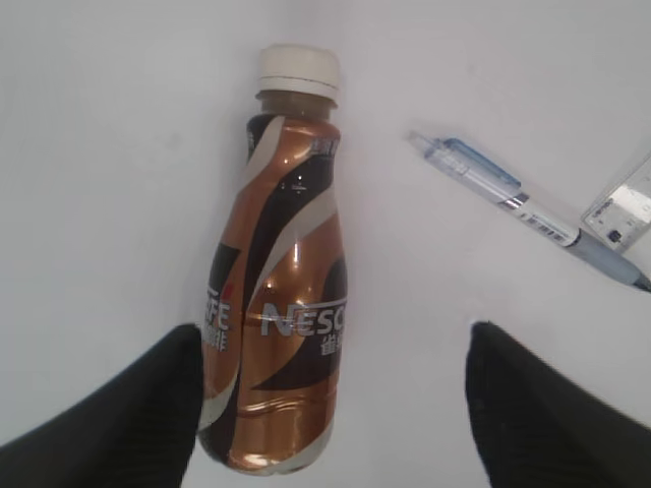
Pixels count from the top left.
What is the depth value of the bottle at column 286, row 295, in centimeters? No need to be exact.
The bottle at column 286, row 295 is at a depth of 18 centimeters.
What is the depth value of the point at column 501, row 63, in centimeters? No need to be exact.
The point at column 501, row 63 is at a depth of 23 centimeters.
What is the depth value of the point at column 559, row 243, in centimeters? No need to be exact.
The point at column 559, row 243 is at a depth of 24 centimeters.
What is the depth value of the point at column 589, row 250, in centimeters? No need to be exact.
The point at column 589, row 250 is at a depth of 24 centimeters.
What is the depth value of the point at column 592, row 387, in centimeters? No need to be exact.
The point at column 592, row 387 is at a depth of 27 centimeters.
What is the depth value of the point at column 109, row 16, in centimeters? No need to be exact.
The point at column 109, row 16 is at a depth of 21 centimeters.
